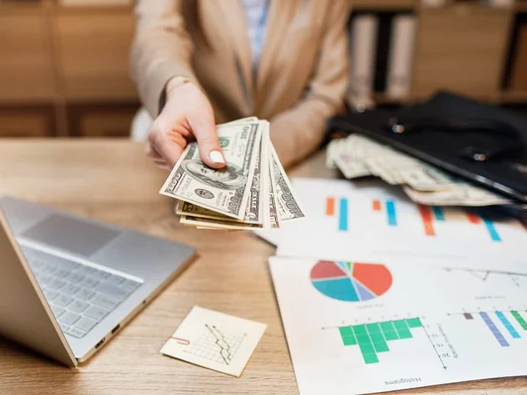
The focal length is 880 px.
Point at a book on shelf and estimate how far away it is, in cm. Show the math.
Location: (363, 58)
Opposite edges: (360, 104), (365, 14)
Span in the image = √((365 - 360)² + (104 - 14)²) = 90 px
Real span ≈ 26.2 cm
Distance from the camera = focal length · real span / span in the image = 880 · 26.2 / 90 = 256.2 cm
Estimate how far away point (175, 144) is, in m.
1.088
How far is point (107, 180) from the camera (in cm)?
133.2
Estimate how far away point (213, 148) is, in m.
1.046
